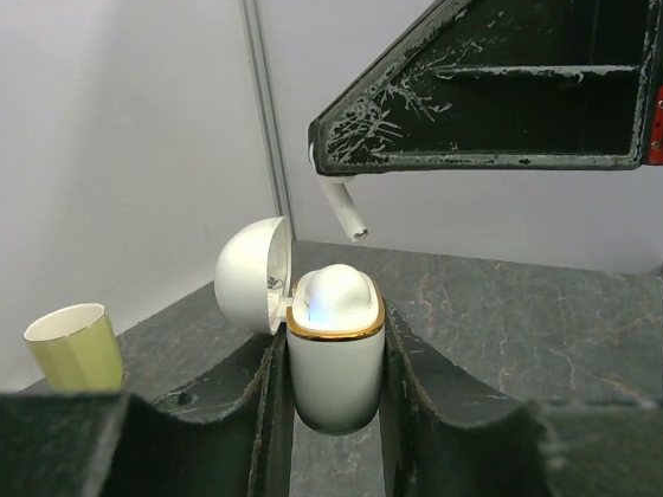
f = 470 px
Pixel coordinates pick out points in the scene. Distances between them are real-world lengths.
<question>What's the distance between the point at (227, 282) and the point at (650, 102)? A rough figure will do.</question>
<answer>110 millimeters</answer>
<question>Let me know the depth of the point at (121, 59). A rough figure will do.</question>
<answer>720 millimeters</answer>
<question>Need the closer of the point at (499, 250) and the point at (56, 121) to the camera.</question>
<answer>The point at (56, 121)</answer>
